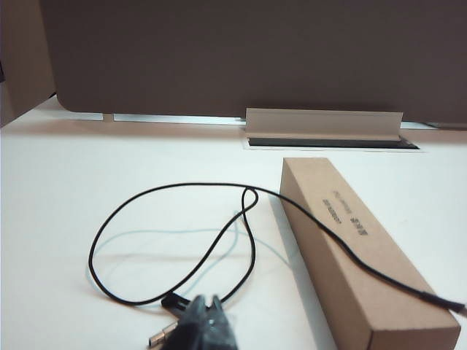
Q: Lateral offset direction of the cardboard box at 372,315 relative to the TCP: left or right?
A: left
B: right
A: B: right
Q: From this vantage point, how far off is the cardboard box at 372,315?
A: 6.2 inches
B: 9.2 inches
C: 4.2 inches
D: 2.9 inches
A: B: 9.2 inches
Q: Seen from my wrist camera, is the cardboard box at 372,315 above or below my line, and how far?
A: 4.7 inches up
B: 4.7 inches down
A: B: 4.7 inches down
